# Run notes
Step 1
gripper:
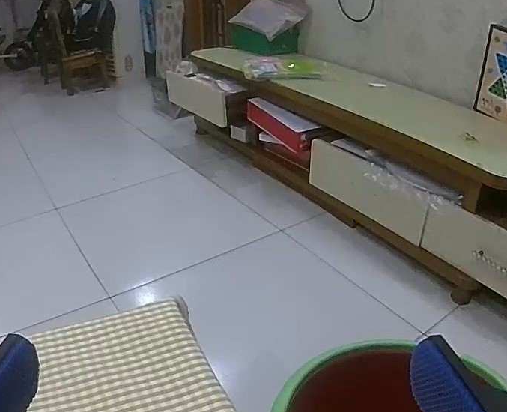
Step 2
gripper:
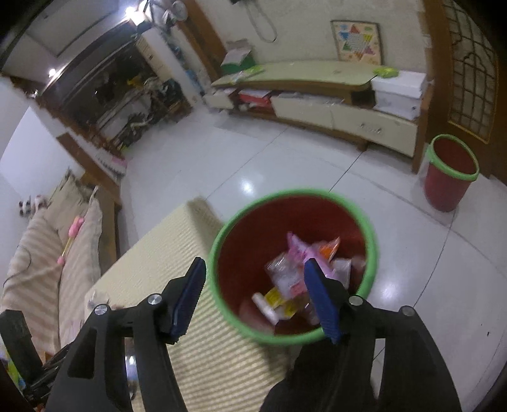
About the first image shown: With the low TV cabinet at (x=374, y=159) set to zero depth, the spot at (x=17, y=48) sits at 8.1 feet.
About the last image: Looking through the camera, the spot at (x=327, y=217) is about 1.1 feet away.
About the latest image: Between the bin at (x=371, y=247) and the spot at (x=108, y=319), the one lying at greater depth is the bin at (x=371, y=247).
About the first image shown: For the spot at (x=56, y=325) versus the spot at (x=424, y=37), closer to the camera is the spot at (x=56, y=325).
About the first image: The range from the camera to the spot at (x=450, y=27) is 4.5 feet.
